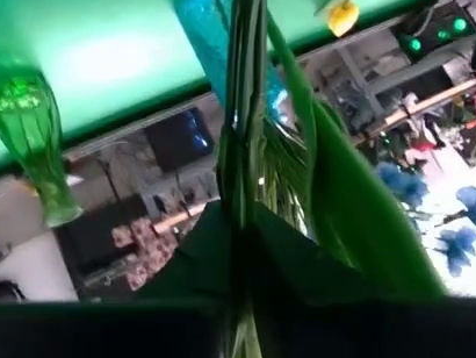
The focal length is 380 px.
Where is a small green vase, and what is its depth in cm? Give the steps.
Pixel: (15, 94)
Edge pixels: (9, 151), (59, 126)
Apparent size = √((59 − 9)² + (151 − 126)²) = 56 px
Actual size ≈ 4.9 cm
Distance = focal length × actual size / apparent size = 380 × 4.9 / 56 = 33.3 cm
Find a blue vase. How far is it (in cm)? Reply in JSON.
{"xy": [204, 8], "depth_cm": 32.5}
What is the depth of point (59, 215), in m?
0.335
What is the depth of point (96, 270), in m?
3.039
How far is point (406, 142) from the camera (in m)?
3.441
